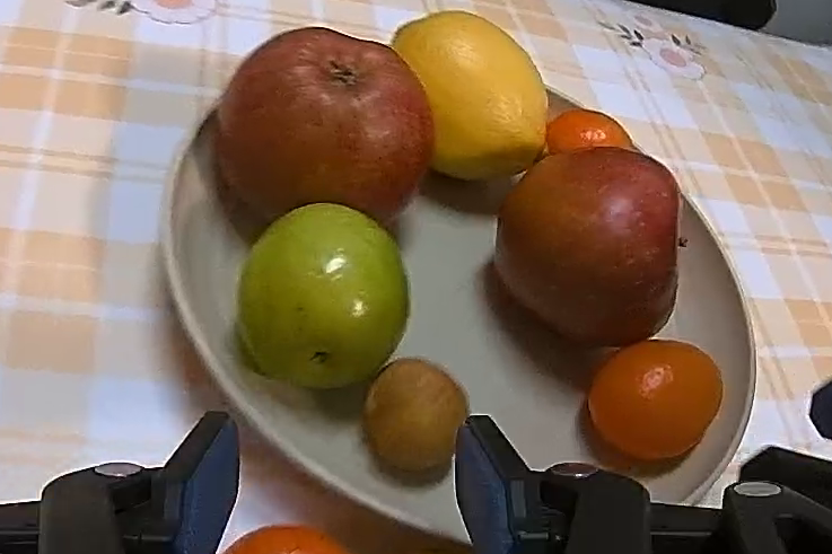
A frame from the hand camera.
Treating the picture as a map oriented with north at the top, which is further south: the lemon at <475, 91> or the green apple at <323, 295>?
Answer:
The green apple
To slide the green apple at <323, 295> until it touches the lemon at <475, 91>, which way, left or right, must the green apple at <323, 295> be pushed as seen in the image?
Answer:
Right
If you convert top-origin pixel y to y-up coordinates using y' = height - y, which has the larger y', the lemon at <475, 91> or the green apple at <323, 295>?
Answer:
The lemon
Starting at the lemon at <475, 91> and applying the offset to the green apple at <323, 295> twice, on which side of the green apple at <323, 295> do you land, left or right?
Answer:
Left
